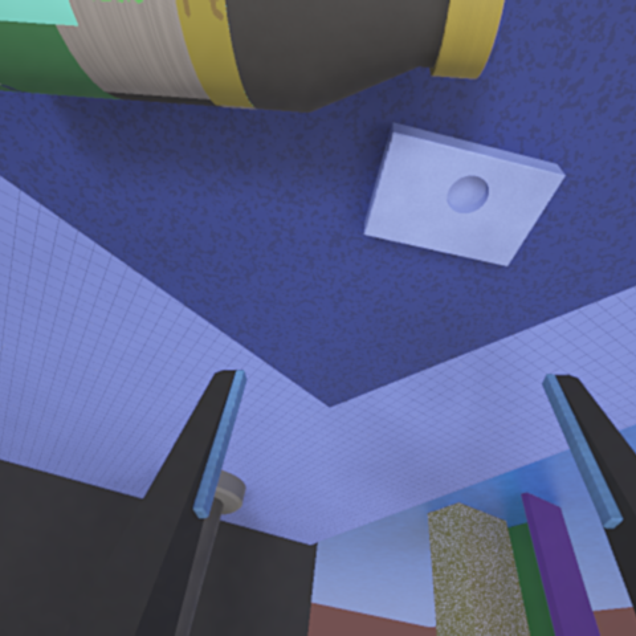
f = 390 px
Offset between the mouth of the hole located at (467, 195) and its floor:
6 millimetres
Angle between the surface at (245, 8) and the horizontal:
4 degrees
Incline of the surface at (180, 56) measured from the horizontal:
20 degrees
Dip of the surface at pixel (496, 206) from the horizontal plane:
0 degrees
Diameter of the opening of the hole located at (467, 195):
17 millimetres
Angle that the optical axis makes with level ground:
44 degrees
